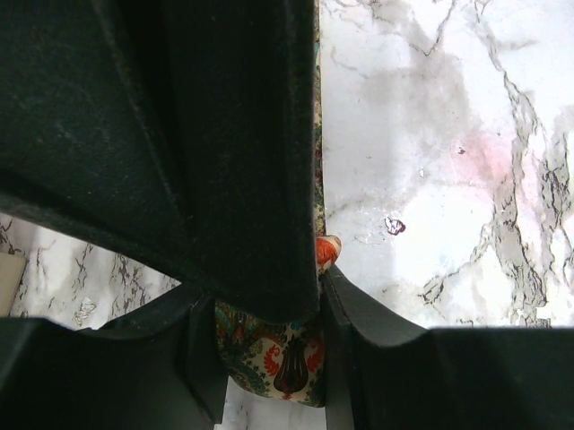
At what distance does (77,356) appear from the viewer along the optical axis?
0.142 ft

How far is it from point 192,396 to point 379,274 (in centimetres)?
9.9

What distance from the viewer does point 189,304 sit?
0.089 meters

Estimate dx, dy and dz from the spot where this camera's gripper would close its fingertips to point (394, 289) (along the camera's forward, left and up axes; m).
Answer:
(0.006, -0.053, -0.013)

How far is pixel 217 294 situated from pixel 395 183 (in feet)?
0.378

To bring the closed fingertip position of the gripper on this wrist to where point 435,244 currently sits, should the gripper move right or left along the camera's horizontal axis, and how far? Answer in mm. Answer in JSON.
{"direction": "right", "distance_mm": 73}

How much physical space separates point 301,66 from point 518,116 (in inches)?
6.62

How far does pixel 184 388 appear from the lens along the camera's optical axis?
0.075 metres

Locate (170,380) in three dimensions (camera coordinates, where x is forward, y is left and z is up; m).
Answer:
(0.067, 0.023, -0.031)

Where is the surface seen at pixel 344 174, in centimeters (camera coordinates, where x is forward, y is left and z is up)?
(16.4, -2.6, 2.1)

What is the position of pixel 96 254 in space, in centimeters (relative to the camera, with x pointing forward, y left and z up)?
(15.5, 8.6, -1.6)

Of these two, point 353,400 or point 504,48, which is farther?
point 504,48

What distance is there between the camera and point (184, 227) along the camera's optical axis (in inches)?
2.55

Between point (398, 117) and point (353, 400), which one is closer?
point (353, 400)

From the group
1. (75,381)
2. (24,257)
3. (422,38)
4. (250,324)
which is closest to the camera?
(75,381)

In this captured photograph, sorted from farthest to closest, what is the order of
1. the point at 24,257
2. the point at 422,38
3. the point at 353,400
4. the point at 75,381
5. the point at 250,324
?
the point at 422,38
the point at 24,257
the point at 250,324
the point at 353,400
the point at 75,381

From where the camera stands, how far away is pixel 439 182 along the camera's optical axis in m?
0.164

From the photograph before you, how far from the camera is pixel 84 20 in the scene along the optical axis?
46 mm

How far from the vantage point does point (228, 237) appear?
0.221ft

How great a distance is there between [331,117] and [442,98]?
0.184 feet

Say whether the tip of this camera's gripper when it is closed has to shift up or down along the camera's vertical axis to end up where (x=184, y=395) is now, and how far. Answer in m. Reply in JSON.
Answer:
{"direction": "down", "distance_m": 0.019}

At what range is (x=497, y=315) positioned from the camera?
0.508ft

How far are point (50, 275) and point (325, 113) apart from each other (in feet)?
0.474

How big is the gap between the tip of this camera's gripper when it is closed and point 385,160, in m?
0.071

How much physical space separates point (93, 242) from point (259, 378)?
71 millimetres

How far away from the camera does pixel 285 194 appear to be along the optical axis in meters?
0.065

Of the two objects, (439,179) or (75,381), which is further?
(439,179)
